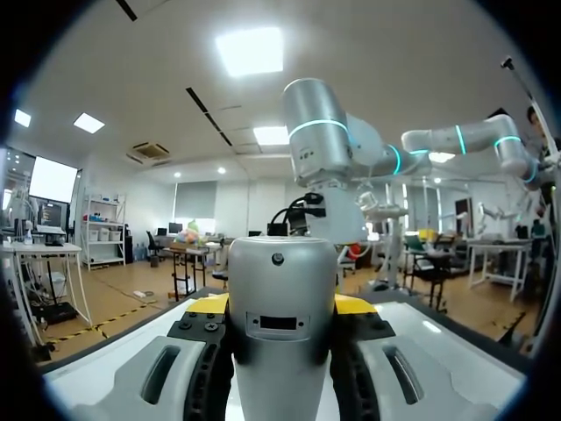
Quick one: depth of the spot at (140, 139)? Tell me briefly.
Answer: Around 2.53 metres.
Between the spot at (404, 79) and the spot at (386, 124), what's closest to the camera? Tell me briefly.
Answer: The spot at (404, 79), it seems.
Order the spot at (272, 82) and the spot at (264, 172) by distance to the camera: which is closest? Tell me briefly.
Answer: The closer one is the spot at (272, 82).
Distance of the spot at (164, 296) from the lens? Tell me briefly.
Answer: I'd estimate 2.06 metres.
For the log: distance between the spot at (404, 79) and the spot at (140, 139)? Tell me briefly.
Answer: Somewhere around 4.32 metres.
